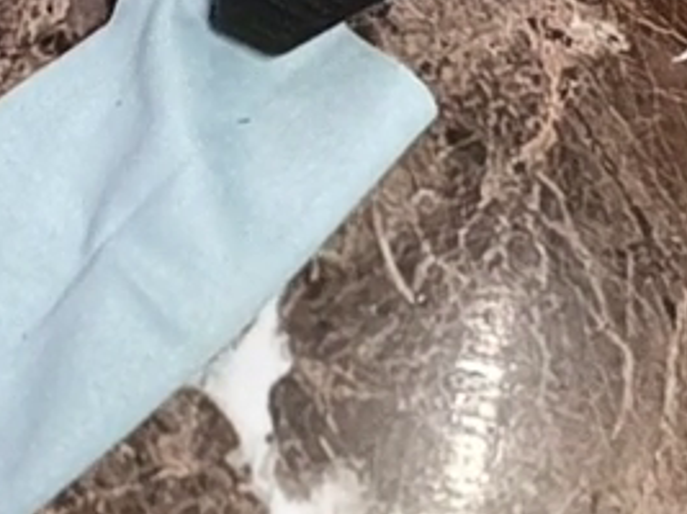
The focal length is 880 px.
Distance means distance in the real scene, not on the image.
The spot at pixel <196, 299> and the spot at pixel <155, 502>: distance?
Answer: 3.7 centimeters
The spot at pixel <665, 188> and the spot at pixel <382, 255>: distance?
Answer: 7.0 centimeters
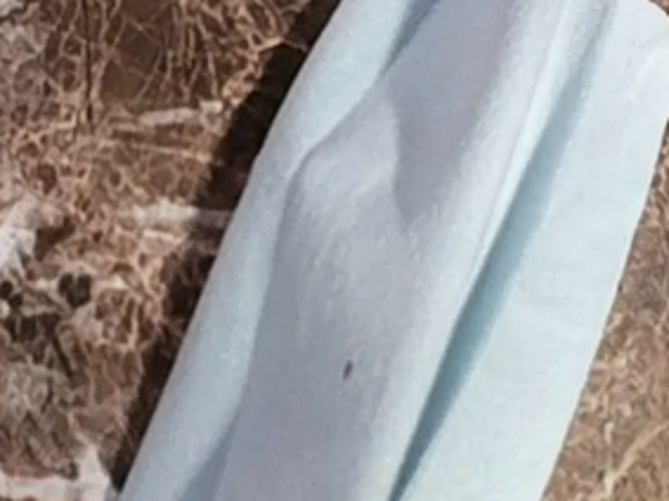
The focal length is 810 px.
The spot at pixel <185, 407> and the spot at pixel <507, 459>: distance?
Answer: 5.8 centimeters
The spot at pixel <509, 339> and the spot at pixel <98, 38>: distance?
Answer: 8.9 centimeters
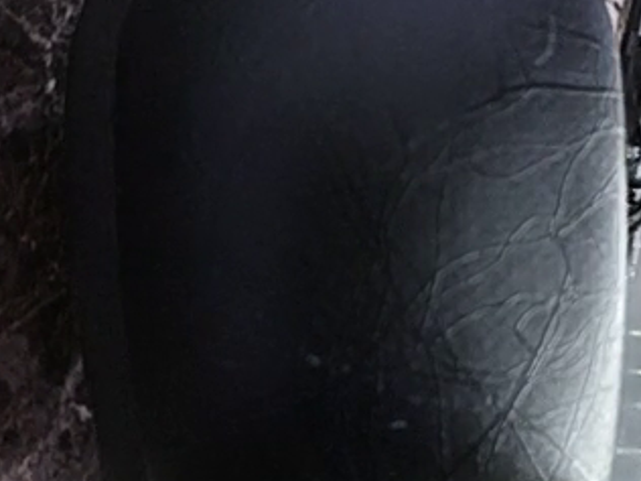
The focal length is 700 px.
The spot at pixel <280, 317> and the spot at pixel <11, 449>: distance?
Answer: 7.0 centimeters
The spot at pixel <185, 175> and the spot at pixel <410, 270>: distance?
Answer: 2.6 centimeters
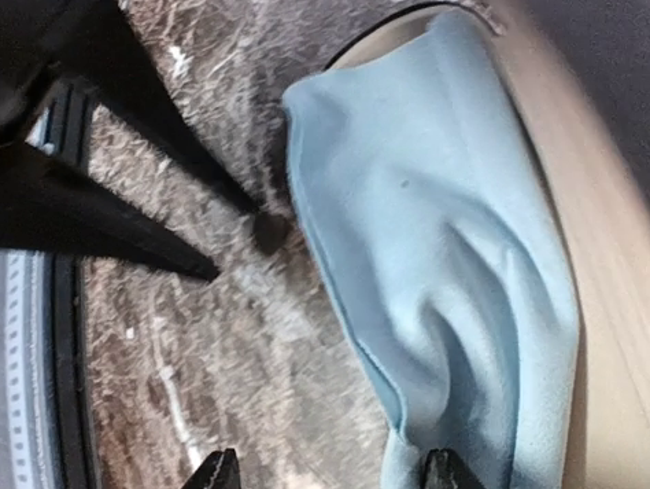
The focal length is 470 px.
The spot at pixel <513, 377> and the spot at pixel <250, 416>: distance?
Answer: 9.0 centimeters
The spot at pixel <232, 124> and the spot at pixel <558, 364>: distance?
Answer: 14.6 centimeters
